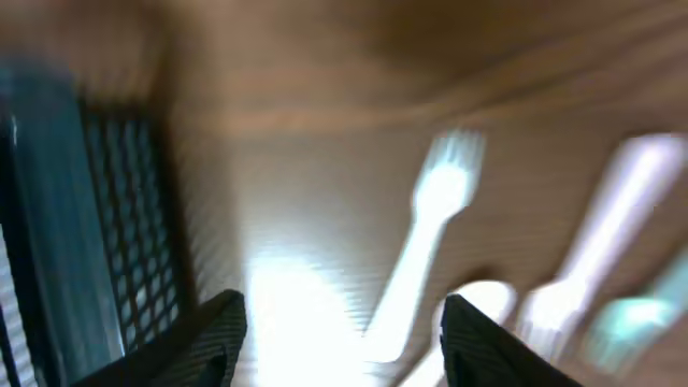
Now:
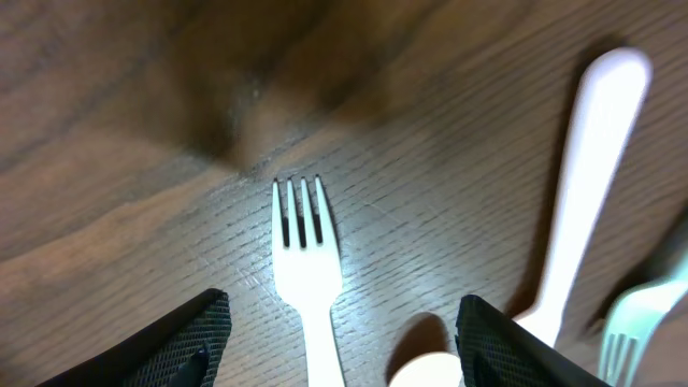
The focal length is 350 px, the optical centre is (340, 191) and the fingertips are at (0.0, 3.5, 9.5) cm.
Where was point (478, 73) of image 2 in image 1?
[573, 117]
